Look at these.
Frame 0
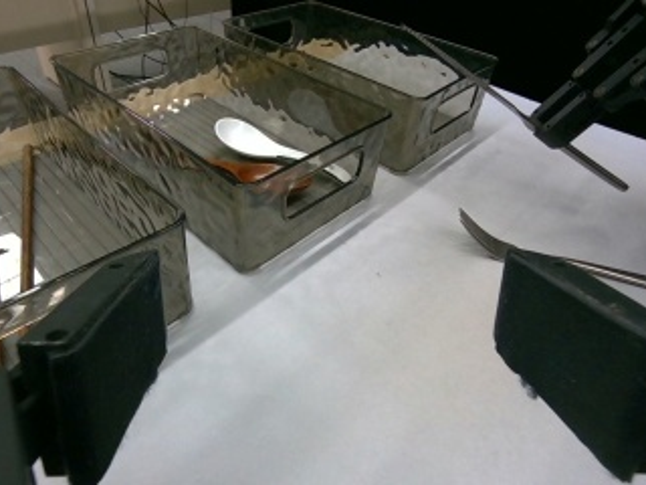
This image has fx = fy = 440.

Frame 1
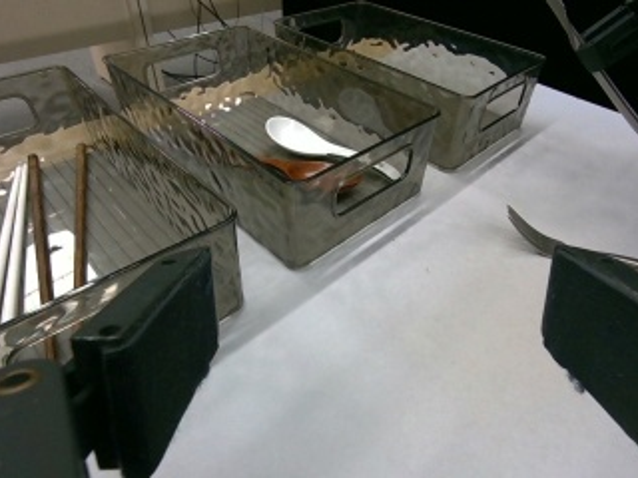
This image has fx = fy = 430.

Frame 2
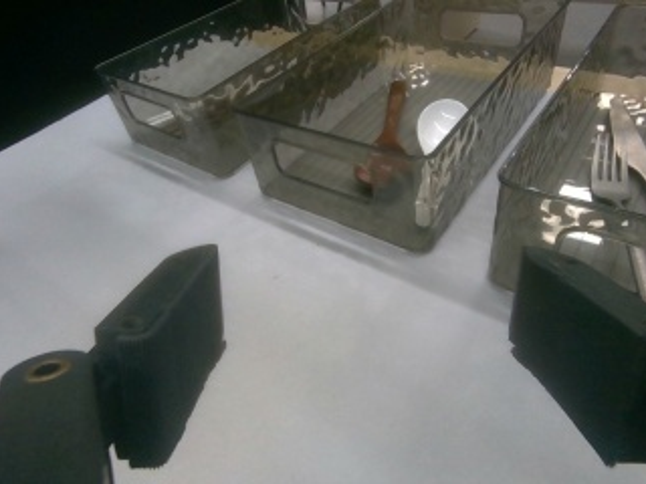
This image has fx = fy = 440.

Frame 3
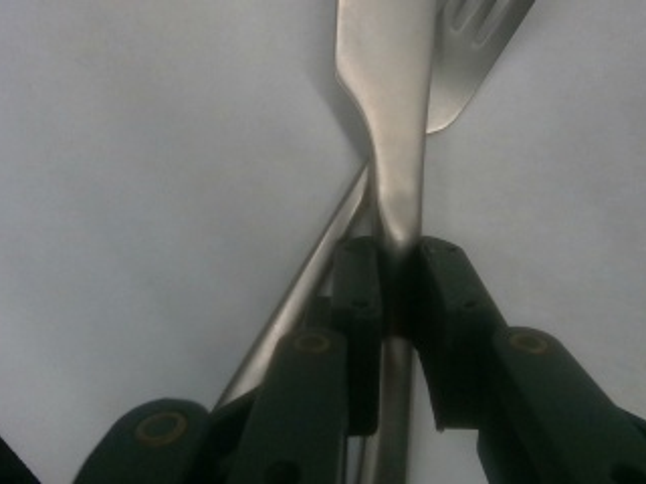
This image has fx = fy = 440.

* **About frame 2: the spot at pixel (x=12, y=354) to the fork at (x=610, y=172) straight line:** 42.2 centimetres
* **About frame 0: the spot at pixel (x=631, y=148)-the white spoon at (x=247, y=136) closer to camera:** The white spoon at (x=247, y=136)
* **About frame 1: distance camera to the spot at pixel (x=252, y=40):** 46.8 centimetres
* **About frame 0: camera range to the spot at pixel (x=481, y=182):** 42.2 centimetres
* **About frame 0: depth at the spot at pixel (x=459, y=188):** 41.1 centimetres
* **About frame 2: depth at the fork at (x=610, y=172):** 31.0 centimetres
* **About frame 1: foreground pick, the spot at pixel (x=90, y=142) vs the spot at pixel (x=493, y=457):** The spot at pixel (x=493, y=457)
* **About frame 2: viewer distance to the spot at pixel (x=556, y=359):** 8.2 centimetres
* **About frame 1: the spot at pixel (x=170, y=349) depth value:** 7.4 centimetres
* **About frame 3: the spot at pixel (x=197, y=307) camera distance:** 11.7 centimetres
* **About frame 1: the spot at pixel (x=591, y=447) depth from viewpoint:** 21.8 centimetres
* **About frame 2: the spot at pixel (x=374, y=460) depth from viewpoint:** 20.1 centimetres
